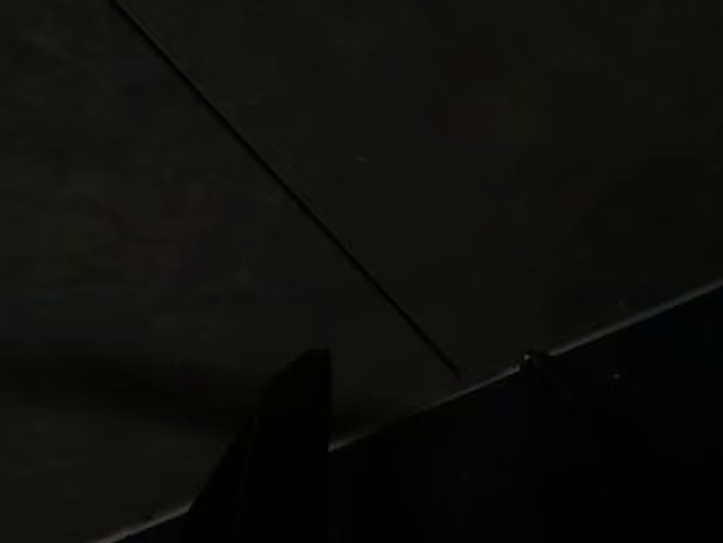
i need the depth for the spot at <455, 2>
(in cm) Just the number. 29.0
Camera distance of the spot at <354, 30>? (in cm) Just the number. 28.8
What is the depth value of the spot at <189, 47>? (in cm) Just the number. 27.5
